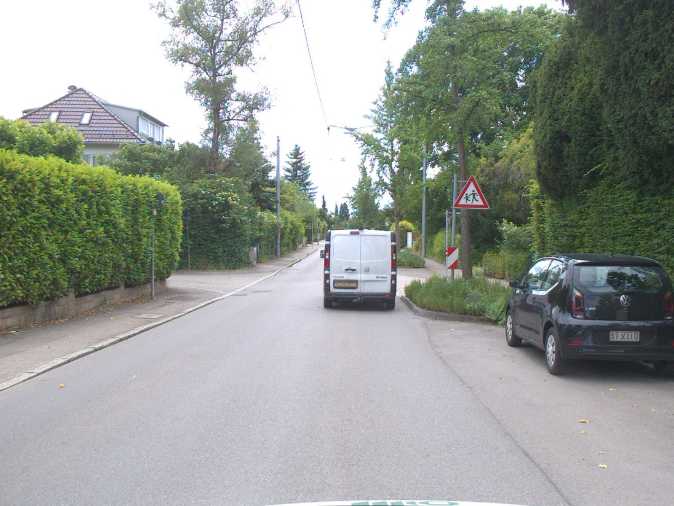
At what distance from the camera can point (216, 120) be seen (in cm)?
3728

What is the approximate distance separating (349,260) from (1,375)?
9.02 m

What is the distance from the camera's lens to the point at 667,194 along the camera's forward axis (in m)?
12.7

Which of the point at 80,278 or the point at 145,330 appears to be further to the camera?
the point at 80,278

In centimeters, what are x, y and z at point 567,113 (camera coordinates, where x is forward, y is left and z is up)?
(1663, -573, 330)

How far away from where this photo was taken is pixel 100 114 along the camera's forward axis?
45.9 meters

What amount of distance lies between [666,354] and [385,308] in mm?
10129

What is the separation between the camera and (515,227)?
34.7m

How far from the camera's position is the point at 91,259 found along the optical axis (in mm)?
15007

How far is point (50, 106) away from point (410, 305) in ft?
120

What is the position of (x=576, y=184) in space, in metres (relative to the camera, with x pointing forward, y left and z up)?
(17.59, -6.31, 1.71)

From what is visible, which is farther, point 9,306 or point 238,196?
point 238,196

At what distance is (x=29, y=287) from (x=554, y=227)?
13895mm

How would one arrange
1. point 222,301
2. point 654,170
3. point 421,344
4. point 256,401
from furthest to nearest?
point 222,301 → point 654,170 → point 421,344 → point 256,401

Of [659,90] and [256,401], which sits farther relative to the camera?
[659,90]

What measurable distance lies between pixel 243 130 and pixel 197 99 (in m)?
2.95

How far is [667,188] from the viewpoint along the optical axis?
1276 centimetres

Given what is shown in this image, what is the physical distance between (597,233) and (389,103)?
19.5ft

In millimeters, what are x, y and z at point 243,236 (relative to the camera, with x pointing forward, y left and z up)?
(36956, 5046, 844)

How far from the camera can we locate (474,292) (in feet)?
50.2

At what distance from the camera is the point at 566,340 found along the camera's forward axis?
813 cm

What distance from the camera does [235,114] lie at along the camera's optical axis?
38193mm

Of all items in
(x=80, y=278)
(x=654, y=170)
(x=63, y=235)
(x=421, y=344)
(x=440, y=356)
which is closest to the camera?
(x=440, y=356)
